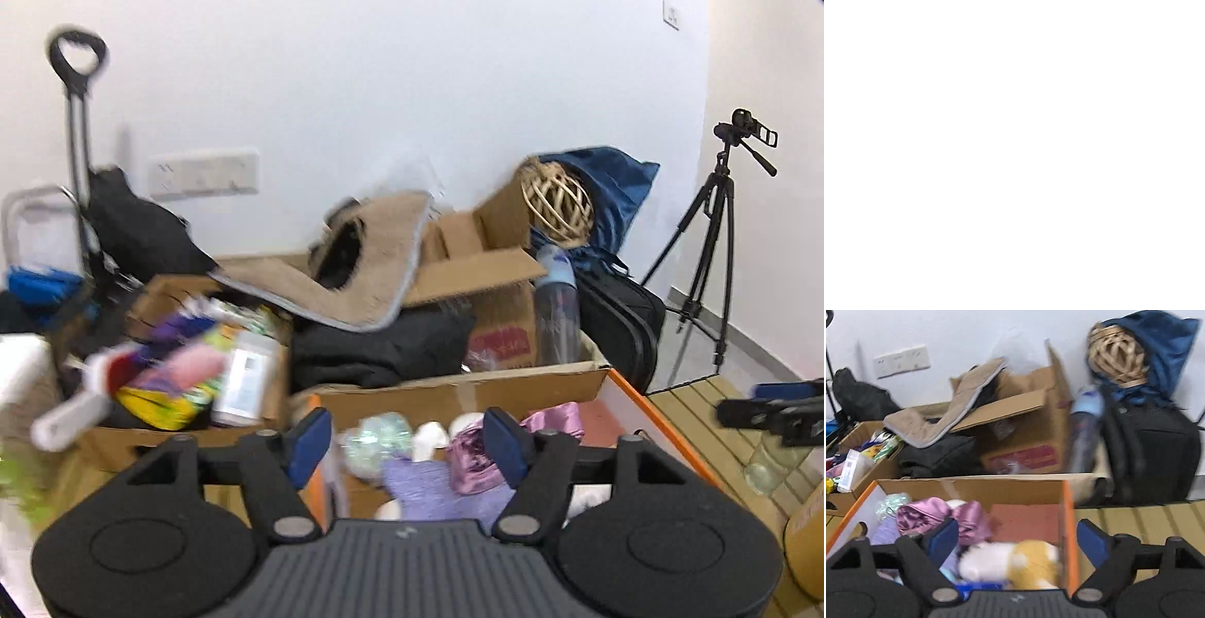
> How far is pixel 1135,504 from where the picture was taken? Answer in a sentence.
I'd estimate 37.3 centimeters.
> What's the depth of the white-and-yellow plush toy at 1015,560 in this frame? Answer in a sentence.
It's roughly 25.3 centimeters from the lens.
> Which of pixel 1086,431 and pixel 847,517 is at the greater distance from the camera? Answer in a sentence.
Pixel 1086,431 is further.
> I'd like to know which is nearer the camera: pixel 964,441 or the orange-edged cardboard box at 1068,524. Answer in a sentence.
The orange-edged cardboard box at 1068,524 is the nearer one.
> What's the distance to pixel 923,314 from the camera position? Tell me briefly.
Estimated at 72.2 centimeters.
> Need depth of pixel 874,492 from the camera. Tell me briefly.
Depth: 37.1 centimeters.
